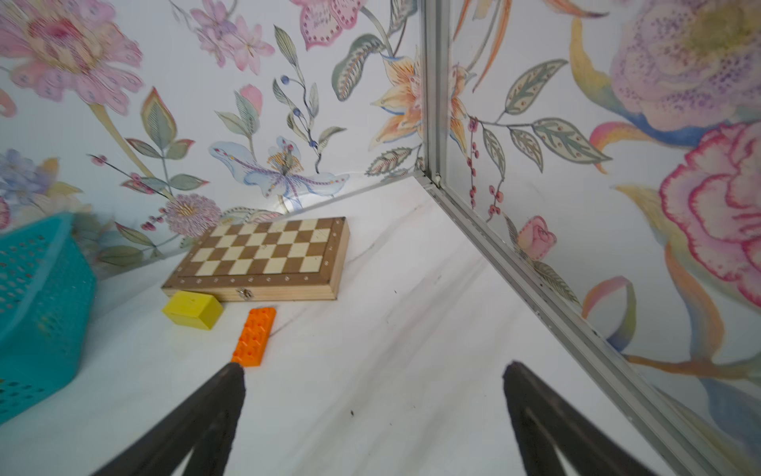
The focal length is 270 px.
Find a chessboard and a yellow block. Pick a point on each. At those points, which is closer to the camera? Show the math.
Chessboard: pixel (278, 260), depth ~ 36.2 cm
Yellow block: pixel (194, 309), depth ~ 32.4 cm
Depths: 32.4 < 36.2
Closer: yellow block
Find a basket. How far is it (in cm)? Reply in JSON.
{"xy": [62, 276], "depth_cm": 33.6}
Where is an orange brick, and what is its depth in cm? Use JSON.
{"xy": [252, 342], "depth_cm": 30.1}
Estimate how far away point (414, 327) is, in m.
0.295
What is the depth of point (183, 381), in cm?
29.1
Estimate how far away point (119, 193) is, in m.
0.436
